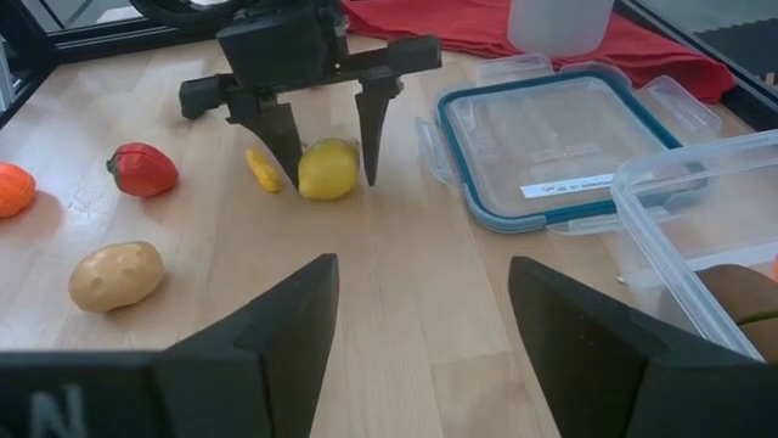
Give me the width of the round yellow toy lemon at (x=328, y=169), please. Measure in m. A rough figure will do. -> Around 0.05 meters, I'd say.
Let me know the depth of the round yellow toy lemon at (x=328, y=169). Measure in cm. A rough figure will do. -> Somewhere near 29 centimeters.
